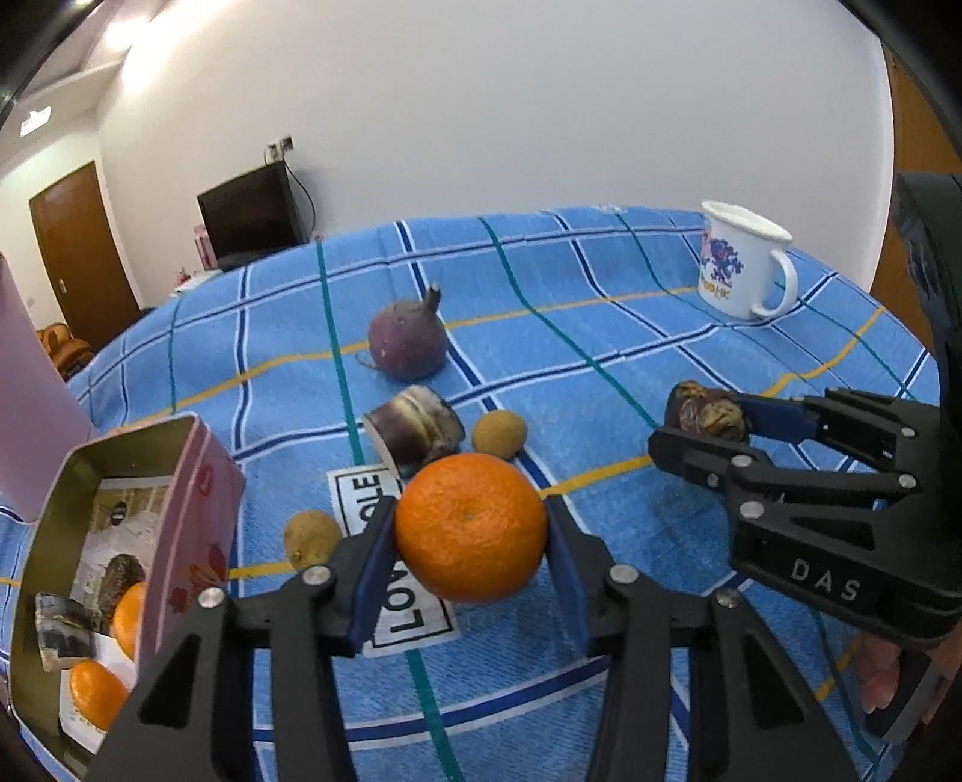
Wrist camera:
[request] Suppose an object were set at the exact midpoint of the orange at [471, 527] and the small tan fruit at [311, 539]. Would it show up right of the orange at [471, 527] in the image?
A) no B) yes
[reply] A)
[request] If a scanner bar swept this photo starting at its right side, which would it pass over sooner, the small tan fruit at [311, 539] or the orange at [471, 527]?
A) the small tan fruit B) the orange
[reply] B)
